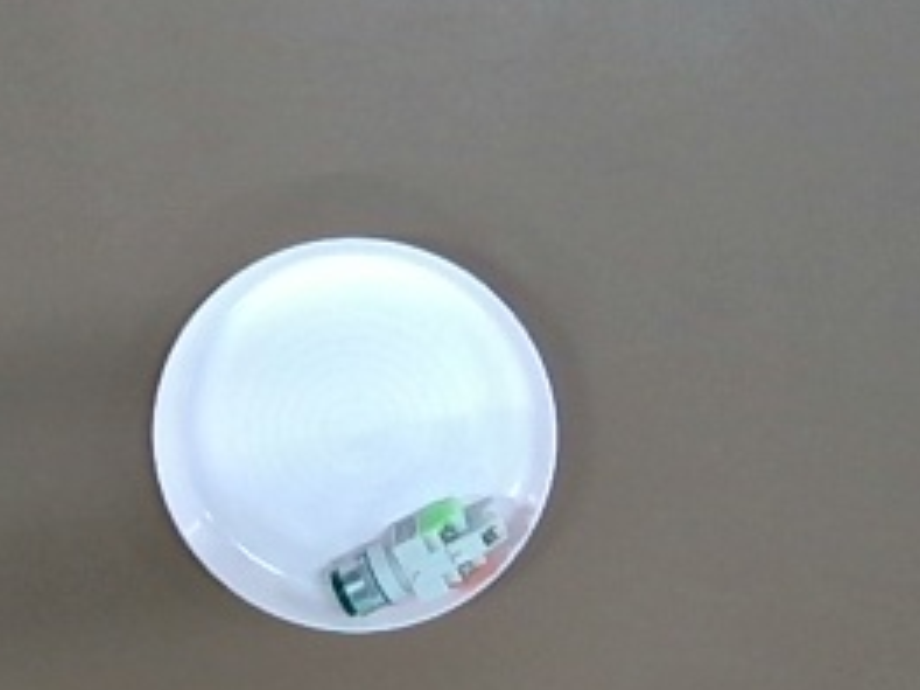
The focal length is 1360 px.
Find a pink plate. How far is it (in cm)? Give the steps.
Position in the image: (309, 390)
Opposite edges: (152, 436), (557, 436)
Apparent size = 557 - 152 = 405 px
Actual size ≈ 18.7 cm
Distance from the camera = focal length * actual size / apparent size = 1360 * 18.7 / 405 = 62.8 cm
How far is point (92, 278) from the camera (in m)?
0.629
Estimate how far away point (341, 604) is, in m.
0.626
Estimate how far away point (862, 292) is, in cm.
61.9
